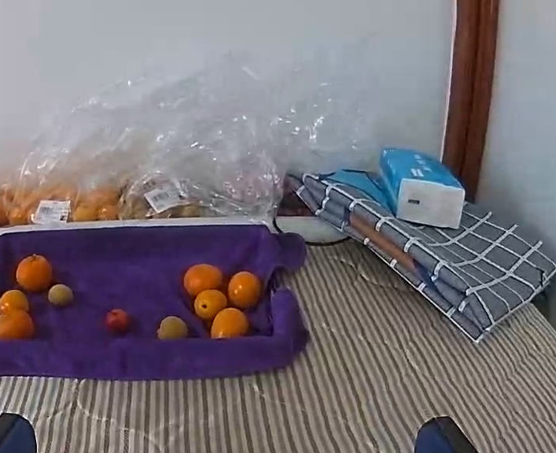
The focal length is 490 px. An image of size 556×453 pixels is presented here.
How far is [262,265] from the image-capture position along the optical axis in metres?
0.510

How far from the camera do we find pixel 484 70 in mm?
704

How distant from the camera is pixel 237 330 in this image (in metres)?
0.415

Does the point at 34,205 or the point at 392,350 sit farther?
the point at 34,205

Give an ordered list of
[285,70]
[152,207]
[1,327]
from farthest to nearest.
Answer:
1. [285,70]
2. [152,207]
3. [1,327]

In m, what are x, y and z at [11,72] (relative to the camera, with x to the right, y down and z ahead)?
(-0.379, -0.236, 0.607)

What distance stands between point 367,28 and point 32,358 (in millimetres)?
636

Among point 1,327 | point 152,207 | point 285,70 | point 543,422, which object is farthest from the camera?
point 285,70

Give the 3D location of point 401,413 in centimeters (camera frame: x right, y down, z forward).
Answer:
(10.6, 15.2, 37.5)

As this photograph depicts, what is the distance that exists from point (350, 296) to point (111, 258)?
276 mm

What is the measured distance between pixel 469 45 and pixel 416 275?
43.1 centimetres

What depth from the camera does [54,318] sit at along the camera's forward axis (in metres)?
0.445

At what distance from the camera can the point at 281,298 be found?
44.9 cm

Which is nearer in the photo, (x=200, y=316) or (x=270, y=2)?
(x=200, y=316)

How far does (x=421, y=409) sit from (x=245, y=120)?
38.9 cm

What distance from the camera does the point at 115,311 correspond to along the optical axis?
1.429 ft

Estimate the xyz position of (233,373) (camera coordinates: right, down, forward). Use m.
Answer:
(-0.036, 0.125, 0.398)

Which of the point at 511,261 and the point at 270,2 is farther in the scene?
the point at 270,2

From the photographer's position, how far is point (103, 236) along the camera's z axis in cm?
54.8

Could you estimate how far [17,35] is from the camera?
587mm

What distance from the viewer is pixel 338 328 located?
1.533ft

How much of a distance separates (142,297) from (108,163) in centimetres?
25.8

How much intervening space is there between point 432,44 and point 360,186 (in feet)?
0.969
